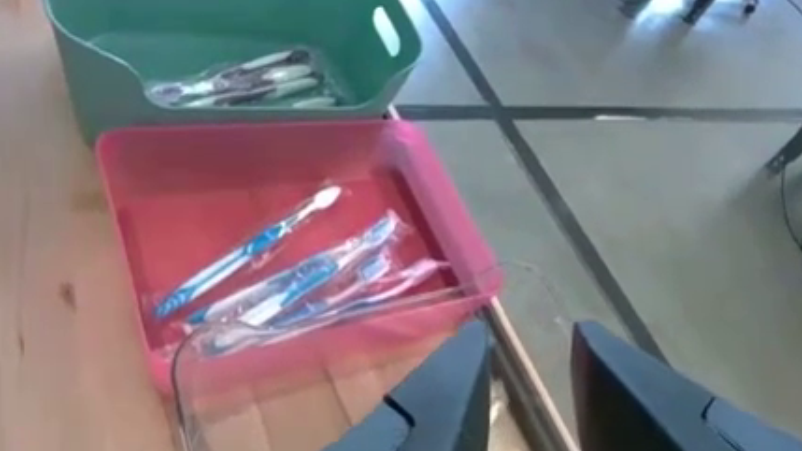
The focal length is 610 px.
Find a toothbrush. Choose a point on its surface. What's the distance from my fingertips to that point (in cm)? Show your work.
Where the fingertips would meet: pixel (544, 353), depth ~ 10.9 cm
Toothbrush: pixel (257, 246), depth ~ 46.5 cm
Ahead = object depth - fingertip depth = 46.5 - 10.9 = 35.6 cm
Right of the fingertips ~ -18.5 cm
Down from the fingertips ~ -2.1 cm
Straight-line distance = sqrt(ahead**2 + right**2 + down**2) = sqrt(35.6**2 + (-18.5)**2 + (-2.1)**2) = 40.2 cm
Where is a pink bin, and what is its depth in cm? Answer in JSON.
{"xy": [202, 180], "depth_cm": 48.0}
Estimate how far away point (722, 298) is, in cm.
213.9
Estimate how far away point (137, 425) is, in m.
0.37
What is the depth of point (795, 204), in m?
2.76
